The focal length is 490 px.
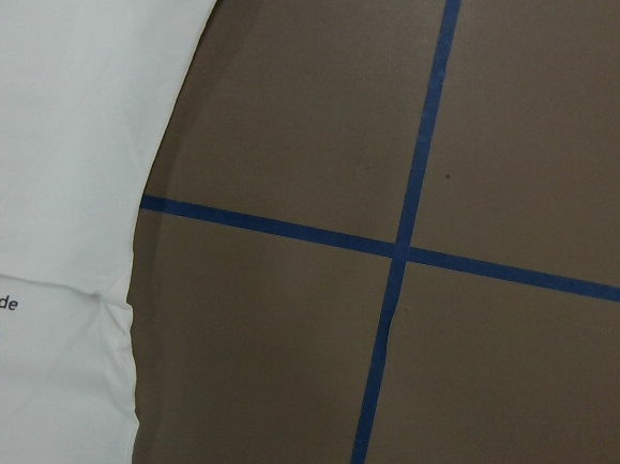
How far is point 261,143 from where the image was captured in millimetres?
333

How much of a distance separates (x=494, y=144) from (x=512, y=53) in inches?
2.47

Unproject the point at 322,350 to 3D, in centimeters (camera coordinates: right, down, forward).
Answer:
(0.9, 8.0, 33.7)

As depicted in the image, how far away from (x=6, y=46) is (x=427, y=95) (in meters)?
0.285

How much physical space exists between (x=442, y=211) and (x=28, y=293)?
284 mm

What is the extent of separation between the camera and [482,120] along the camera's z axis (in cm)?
33.6

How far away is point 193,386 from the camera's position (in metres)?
0.336

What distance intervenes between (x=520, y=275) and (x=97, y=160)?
11.57 inches

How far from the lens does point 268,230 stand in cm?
33.4

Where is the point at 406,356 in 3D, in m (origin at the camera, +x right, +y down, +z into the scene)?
(0.065, 0.084, 0.338)

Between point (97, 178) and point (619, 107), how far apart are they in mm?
354

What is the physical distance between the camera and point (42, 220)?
0.326 meters

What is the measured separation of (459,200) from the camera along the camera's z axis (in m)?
0.337

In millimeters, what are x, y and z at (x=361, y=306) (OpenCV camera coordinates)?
(35, 50, 337)

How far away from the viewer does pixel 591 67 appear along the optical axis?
0.336 m

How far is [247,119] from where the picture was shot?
333 millimetres

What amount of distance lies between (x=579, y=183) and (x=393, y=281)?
5.62 inches

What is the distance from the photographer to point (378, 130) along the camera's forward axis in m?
0.334
